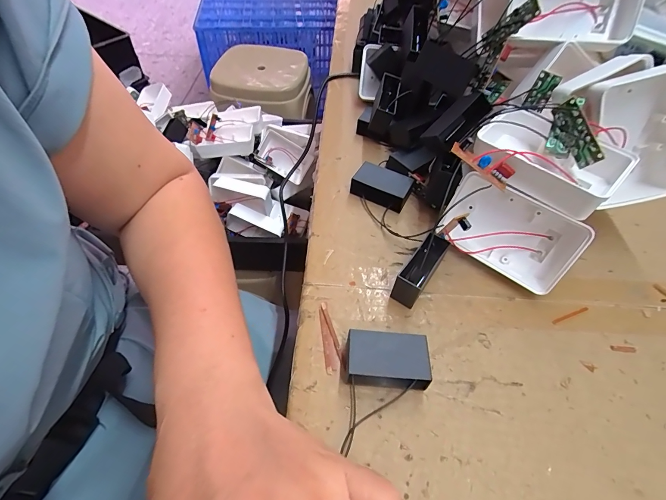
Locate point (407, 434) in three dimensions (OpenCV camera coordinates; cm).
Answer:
(4.2, 10.5, 19.5)

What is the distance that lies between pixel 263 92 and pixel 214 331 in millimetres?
986

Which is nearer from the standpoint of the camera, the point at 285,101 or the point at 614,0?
the point at 614,0

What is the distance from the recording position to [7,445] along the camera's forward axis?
5.76 inches

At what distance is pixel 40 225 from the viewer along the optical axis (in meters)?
0.150

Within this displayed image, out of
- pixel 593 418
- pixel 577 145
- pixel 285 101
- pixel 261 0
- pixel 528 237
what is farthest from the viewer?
pixel 261 0

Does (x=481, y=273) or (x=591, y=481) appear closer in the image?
(x=591, y=481)

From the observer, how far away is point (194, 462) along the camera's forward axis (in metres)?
0.138

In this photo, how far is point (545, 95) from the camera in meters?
0.264

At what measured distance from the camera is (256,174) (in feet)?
1.895

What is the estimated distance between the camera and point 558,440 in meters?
0.196

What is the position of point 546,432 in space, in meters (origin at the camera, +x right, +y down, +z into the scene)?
(0.123, 0.105, 0.198)

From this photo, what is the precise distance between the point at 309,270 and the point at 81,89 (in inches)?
6.72

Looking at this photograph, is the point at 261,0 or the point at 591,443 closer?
the point at 591,443

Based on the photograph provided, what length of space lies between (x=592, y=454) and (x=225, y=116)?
2.078 ft

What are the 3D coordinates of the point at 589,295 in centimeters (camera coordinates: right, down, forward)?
(19.1, 3.4, 25.7)

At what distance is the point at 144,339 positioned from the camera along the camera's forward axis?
30.7 centimetres

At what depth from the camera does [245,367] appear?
0.603 feet

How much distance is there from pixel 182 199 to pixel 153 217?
0.030 m

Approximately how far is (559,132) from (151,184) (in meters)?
0.280

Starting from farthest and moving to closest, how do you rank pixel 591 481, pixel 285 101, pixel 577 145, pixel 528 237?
pixel 285 101, pixel 528 237, pixel 577 145, pixel 591 481

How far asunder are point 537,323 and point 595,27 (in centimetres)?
24.3

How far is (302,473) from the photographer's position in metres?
0.137
